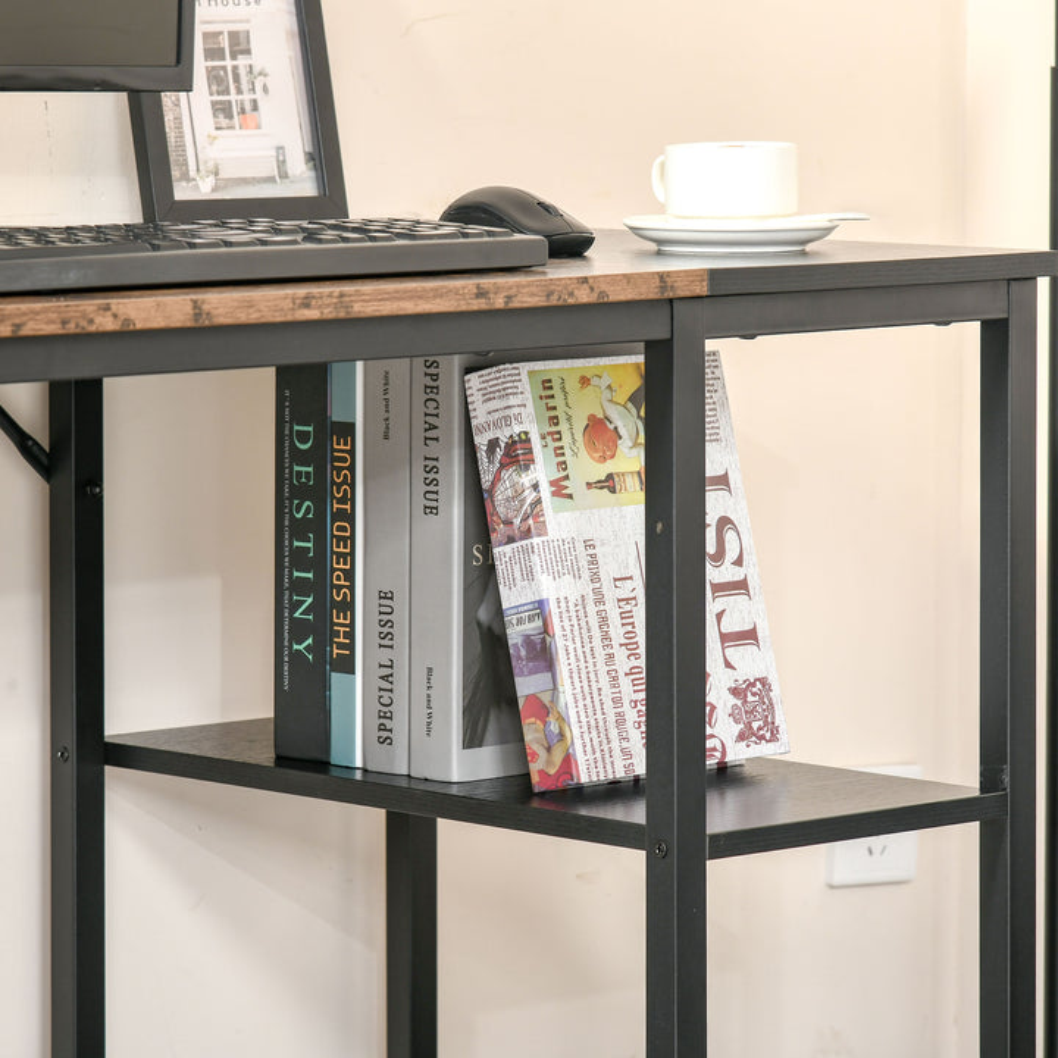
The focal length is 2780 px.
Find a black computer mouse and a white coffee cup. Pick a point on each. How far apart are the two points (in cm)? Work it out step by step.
Black computer mouse: pixel (522, 218), depth: about 178.2 cm
White coffee cup: pixel (728, 180), depth: about 179.8 cm
Difference in the image plane: about 13.6 cm
Depth difference = 179.8 - 178.2 = 1.6 cm
Distance = sqrt(difference in the image plane^2 + depth difference^2) = sqrt(13.6^2 + 1.6^2) = 13.7 cm
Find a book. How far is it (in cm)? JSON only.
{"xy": [598, 569], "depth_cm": 187.0}
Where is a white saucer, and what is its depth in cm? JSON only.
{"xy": [736, 231], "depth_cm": 177.1}
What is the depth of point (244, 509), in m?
2.168
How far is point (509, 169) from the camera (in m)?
2.237
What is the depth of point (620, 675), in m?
1.880
